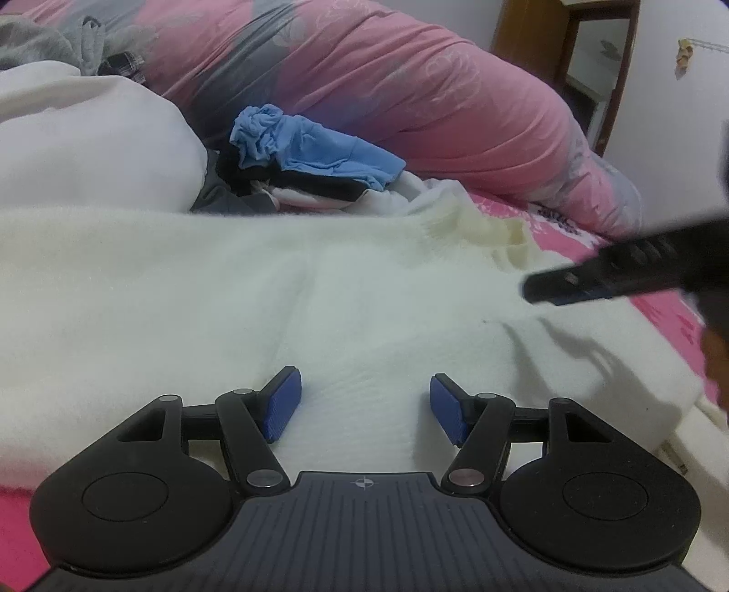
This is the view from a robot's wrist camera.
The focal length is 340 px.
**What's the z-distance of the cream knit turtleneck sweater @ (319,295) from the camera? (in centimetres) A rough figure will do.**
21

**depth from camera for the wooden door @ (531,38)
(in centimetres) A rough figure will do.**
160

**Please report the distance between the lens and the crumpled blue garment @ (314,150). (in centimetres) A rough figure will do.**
33

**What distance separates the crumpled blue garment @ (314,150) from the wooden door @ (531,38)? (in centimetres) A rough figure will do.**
237

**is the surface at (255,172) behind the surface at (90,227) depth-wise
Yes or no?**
yes

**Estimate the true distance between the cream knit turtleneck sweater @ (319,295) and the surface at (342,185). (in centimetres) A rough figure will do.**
15

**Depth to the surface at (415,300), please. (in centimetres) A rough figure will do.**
23

